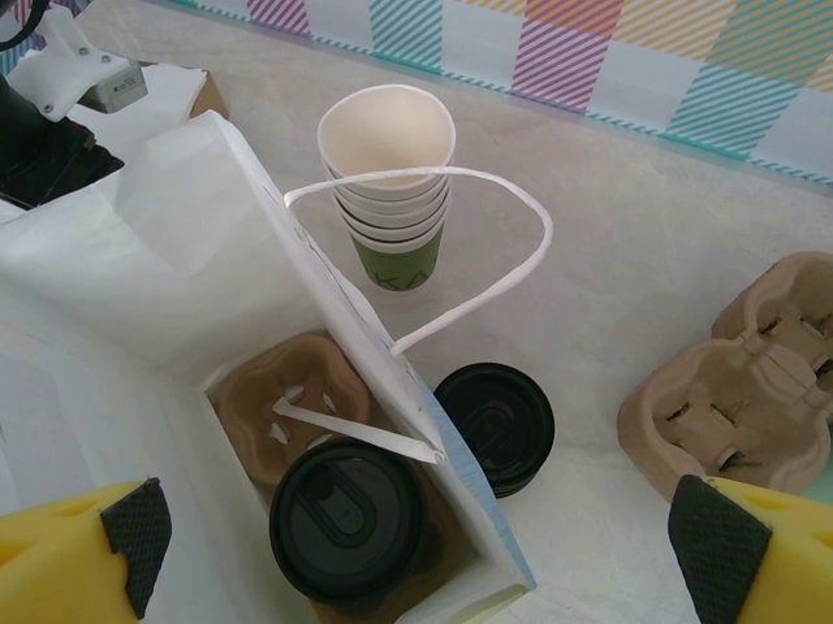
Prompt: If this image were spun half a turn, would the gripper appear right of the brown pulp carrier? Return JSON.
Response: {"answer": "no"}

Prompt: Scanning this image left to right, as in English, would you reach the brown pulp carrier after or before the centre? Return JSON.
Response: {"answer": "before"}

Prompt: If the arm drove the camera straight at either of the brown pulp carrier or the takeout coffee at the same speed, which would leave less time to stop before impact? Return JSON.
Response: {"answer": "the takeout coffee"}

